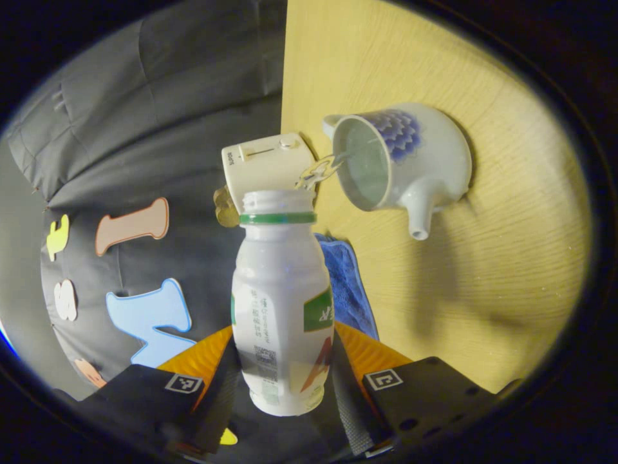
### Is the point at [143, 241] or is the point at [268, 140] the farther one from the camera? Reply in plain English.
Measured from the camera, the farther of the point at [143, 241] and the point at [268, 140] is the point at [143, 241].

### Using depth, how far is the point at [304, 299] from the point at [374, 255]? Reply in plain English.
The actual distance between the point at [304, 299] and the point at [374, 255] is close to 8.7 in.

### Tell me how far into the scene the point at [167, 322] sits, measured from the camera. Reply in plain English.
From the lens, the point at [167, 322] is about 16.0 in away.

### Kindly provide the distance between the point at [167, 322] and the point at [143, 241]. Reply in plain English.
The Euclidean distance from the point at [167, 322] to the point at [143, 241] measures 11.2 in.

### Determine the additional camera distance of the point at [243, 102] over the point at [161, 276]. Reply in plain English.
The depth of the point at [243, 102] minus the depth of the point at [161, 276] comes out to 4.4 in.

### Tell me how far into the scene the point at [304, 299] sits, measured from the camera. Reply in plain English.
The camera sees the point at [304, 299] at a depth of 3.5 in.

